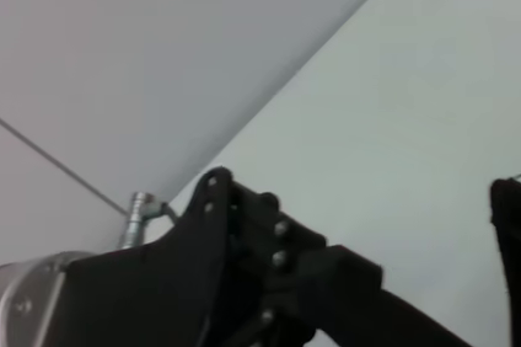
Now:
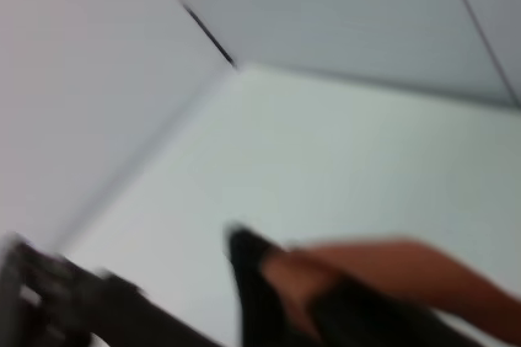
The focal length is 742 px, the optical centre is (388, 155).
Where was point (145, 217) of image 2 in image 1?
[320, 103]
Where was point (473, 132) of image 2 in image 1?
out of view
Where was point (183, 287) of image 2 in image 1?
[363, 187]
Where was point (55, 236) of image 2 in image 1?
[228, 116]
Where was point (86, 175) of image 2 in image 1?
[259, 52]
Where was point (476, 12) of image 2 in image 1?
out of view
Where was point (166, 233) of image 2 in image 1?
[343, 123]
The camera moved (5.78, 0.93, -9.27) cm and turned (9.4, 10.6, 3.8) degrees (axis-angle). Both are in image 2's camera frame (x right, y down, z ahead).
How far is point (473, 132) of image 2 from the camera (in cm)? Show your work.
Same point in image 1: out of view, so can't triangulate
Estimated depth ≈ 60.2 cm
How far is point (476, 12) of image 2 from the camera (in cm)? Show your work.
Same point in image 1: out of view, so can't triangulate
Estimated depth ≈ 53.2 cm
